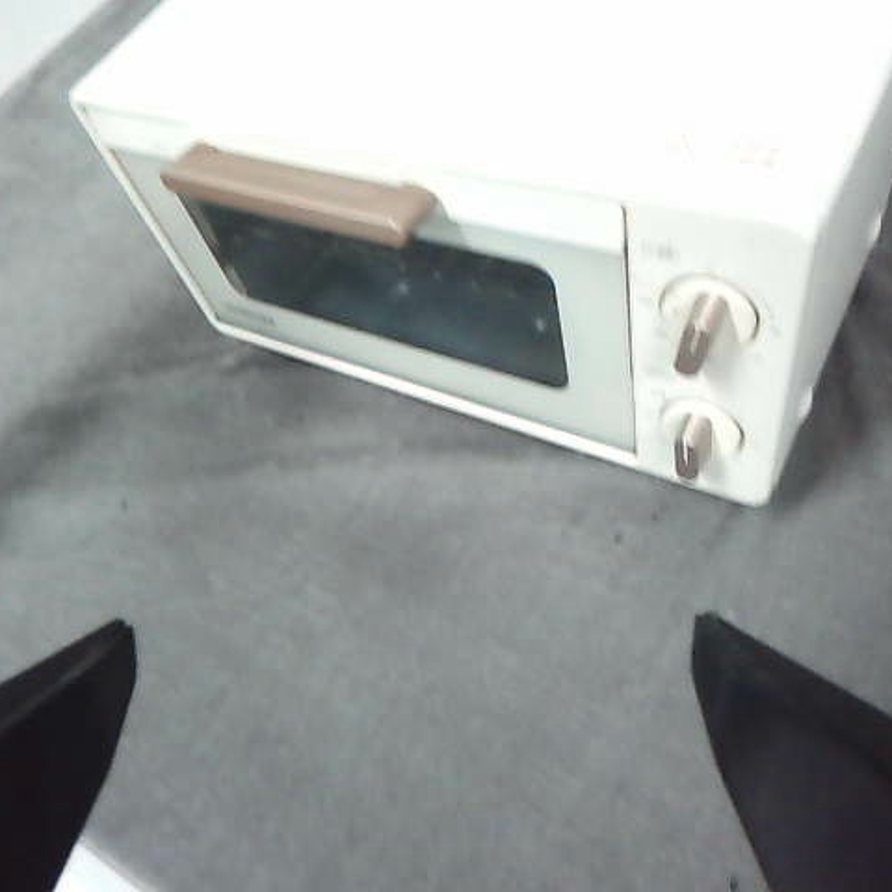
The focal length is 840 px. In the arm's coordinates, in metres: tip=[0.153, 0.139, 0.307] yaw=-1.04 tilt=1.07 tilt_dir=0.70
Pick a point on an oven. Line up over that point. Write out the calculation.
Oven: pixel (545, 205)
Where the gripper would land: below the image
Gap right in the image ~ 0.025 m
Gap up in the image ~ 0.220 m
Image right, in the arm's axes = (cos(yaw), sin(yaw)) = (cos(-1.04), sin(-1.04)) = (0.506, -0.862)
Image up, in the arm's axes = (-sin(yaw), cos(yaw)) = (0.862, 0.506)
Move = gap right * image right + gap up * image up = 0.025 * (0.506, -0.862) + 0.220 * (0.862, 0.506) = (0.202, 0.090) m
Goal = tip + move = (0.153, 0.139) + (0.202, 0.090) = (0.355, 0.229) m
Distance to move = sqrt(0.202**2 + 0.090**2) = 0.221 m
Lined up already (within 0.02 m)? 0.221 >= 0.02, so no
